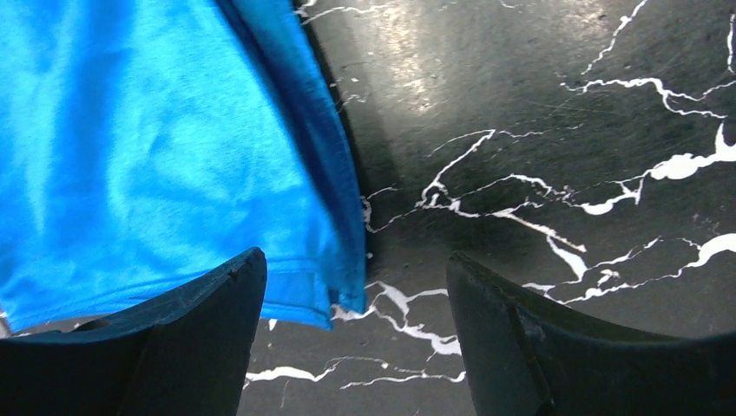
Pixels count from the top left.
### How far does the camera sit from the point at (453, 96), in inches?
5.4 inches

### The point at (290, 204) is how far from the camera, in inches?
6.6 inches

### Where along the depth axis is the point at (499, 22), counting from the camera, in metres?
0.126 metres

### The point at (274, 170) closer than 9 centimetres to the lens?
no

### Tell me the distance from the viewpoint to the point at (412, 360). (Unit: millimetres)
183 millimetres

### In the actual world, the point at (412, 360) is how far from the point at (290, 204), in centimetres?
9.6 centimetres

